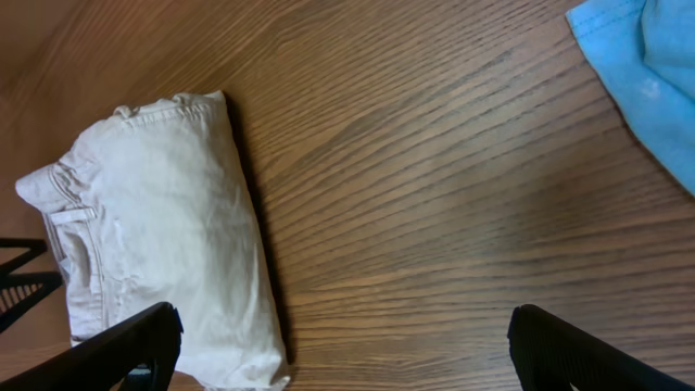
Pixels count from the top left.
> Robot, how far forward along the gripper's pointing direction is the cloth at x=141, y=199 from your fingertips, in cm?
Estimated 19.8 cm.
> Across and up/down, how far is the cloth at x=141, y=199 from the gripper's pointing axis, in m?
It's 0.175 m left and 0.058 m down in the gripper's frame.
